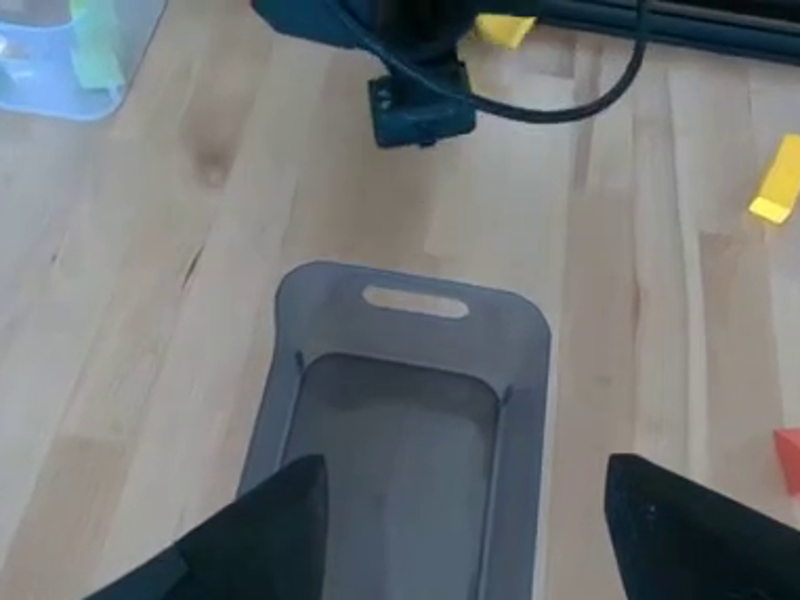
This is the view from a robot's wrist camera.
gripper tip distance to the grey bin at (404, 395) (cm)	30
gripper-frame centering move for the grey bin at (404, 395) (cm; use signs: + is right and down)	-1, 10
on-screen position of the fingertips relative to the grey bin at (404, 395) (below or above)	below
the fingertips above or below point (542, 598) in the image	above
